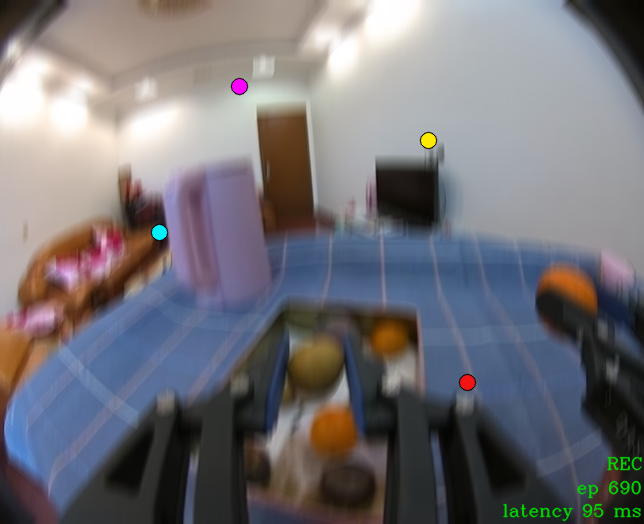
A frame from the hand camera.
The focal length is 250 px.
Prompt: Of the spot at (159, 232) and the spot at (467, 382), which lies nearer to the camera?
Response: The spot at (467, 382) is in front.

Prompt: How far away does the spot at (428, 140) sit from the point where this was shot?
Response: Depth: 1487 millimetres.

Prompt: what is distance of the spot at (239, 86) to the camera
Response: Approximately 3207 millimetres.

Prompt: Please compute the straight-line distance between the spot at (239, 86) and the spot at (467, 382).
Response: Roughly 4776 millimetres.

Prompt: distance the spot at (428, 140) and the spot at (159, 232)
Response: roughly 3369 millimetres

